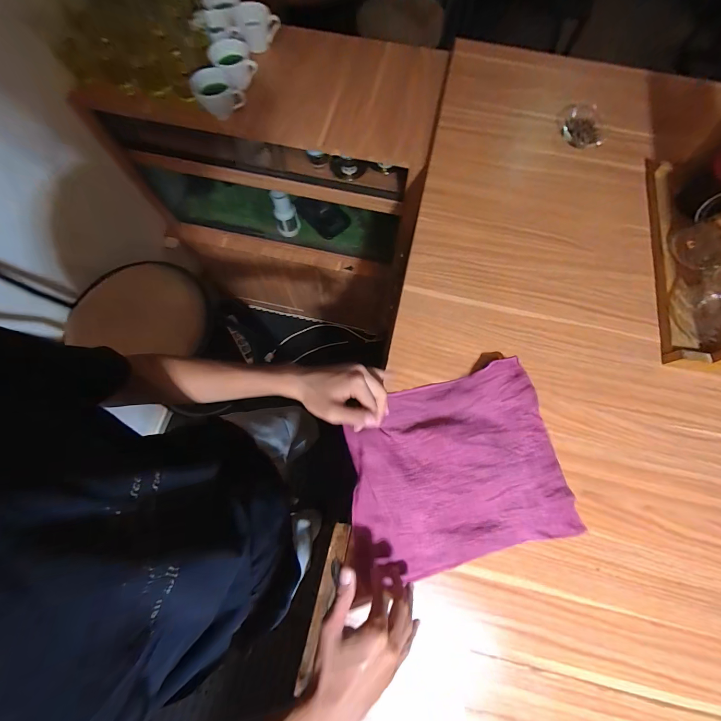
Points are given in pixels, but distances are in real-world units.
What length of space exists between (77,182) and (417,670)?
1.462m

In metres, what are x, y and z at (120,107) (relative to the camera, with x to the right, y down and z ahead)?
(-0.615, -0.650, 0.812)

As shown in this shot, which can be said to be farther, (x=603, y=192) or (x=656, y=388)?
(x=603, y=192)

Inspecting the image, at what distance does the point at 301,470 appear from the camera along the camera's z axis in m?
1.501

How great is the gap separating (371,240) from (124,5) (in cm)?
80.7

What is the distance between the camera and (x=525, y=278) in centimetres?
61.7

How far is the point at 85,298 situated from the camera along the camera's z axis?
2.763ft

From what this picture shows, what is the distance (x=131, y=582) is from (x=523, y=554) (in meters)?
0.502

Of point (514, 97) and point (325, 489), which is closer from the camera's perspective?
point (514, 97)

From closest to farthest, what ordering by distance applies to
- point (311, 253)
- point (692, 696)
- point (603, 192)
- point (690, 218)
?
point (692, 696) → point (690, 218) → point (603, 192) → point (311, 253)

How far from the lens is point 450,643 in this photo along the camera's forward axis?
1.472 ft

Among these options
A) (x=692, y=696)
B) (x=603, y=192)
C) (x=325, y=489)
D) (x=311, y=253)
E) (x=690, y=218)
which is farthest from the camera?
(x=325, y=489)

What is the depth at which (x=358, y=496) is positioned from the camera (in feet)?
1.629

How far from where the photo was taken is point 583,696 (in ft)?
1.418

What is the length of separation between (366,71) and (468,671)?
122.5 centimetres

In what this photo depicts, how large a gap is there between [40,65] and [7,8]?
0.307 feet

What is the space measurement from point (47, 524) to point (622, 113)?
4.012ft

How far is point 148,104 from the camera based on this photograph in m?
0.801

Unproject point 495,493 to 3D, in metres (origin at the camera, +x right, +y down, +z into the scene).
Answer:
(0.208, 0.204, 0.485)

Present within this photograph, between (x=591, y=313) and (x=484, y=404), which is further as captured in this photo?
(x=591, y=313)

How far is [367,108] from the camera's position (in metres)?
0.786

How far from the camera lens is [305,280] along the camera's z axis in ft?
4.225

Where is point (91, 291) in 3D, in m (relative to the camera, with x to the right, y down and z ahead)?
(-0.722, -0.184, 0.848)
